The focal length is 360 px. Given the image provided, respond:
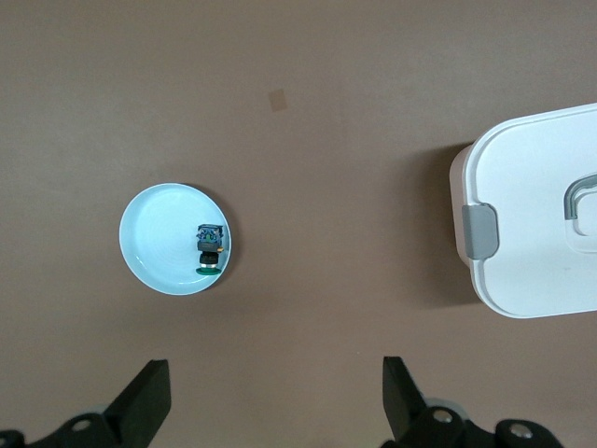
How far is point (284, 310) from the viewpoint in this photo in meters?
0.611

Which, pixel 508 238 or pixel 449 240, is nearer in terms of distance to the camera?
pixel 508 238

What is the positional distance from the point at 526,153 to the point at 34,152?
71.5 cm

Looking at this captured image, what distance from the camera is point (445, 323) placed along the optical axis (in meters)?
0.597

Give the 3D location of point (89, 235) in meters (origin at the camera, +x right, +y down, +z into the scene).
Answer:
(-0.360, 0.013, 0.609)

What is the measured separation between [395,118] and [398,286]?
0.266 m

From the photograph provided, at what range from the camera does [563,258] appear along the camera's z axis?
1.359ft

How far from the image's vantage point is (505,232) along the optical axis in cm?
41.4

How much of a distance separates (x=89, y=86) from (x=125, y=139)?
0.098m

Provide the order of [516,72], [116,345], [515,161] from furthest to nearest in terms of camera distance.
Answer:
[116,345]
[516,72]
[515,161]

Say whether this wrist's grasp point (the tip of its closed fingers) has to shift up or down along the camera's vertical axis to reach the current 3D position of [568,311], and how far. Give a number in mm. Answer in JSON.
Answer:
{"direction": "down", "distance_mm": 36}

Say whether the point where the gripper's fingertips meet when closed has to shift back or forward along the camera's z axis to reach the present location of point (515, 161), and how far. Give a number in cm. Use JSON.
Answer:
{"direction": "forward", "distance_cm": 23.5}

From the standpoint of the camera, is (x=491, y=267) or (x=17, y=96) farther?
(x=17, y=96)

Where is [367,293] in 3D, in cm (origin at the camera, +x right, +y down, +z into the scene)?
(10.8, 10.8, 59.6)

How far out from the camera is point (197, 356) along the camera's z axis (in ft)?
2.086

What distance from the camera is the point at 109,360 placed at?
2.128ft

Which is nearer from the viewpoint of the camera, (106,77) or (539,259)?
(539,259)

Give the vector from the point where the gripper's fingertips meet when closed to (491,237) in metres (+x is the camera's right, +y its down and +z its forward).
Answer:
(0.229, -0.051, 0.250)

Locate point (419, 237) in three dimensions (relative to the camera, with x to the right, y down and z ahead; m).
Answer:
(0.187, 0.015, 0.575)

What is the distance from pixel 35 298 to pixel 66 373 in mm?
151

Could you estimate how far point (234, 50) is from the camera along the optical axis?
21.34 inches

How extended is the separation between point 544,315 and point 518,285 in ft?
0.162

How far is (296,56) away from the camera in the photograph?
0.538 metres

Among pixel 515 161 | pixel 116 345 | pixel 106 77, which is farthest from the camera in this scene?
pixel 116 345

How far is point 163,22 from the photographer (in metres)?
0.541

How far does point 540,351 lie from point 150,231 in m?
0.677

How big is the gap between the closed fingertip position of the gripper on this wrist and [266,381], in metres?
0.518
